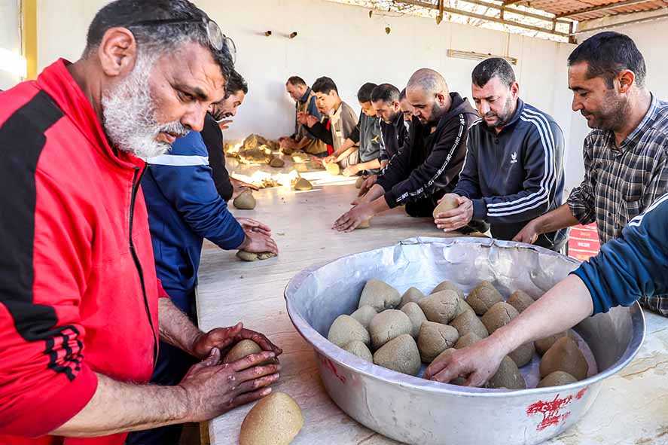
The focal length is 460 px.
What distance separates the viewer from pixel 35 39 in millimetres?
4980

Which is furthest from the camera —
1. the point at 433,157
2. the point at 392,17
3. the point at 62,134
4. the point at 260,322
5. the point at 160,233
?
the point at 392,17

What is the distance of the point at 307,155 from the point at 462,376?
4.35 metres

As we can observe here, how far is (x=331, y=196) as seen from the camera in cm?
311

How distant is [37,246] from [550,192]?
6.61ft

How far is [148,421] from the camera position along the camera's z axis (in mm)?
802

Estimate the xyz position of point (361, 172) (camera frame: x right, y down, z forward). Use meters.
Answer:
(0.24, -0.43, 3.94)

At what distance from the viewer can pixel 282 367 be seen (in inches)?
41.4

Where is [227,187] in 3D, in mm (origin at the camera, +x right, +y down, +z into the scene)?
(-563, -188, 2420)

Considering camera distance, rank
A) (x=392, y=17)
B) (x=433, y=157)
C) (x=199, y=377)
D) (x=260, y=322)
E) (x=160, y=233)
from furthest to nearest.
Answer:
(x=392, y=17)
(x=433, y=157)
(x=160, y=233)
(x=260, y=322)
(x=199, y=377)

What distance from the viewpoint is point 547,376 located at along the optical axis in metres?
0.93

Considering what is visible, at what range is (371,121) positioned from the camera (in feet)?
12.7

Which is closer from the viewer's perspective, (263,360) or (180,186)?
(263,360)

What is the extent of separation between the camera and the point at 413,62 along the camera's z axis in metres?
7.66

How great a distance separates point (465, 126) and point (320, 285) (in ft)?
5.17

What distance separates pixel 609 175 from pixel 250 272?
1.32 meters

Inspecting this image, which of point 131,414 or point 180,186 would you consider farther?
point 180,186

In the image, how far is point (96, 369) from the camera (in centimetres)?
87

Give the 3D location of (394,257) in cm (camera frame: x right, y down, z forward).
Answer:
(19, 11, 141)

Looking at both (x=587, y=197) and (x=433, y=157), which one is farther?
(x=433, y=157)

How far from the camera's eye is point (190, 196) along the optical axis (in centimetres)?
152

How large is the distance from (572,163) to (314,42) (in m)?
6.09

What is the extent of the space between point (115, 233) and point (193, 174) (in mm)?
686
